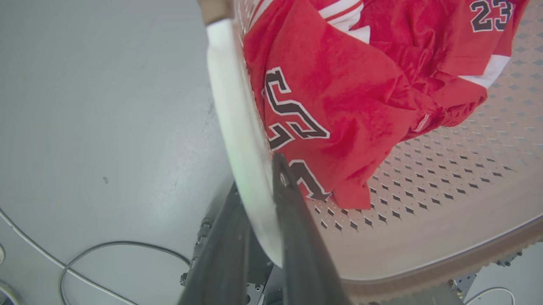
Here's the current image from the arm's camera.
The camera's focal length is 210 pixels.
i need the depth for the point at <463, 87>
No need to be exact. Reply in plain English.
The point at <463, 87> is at a depth of 8 in.
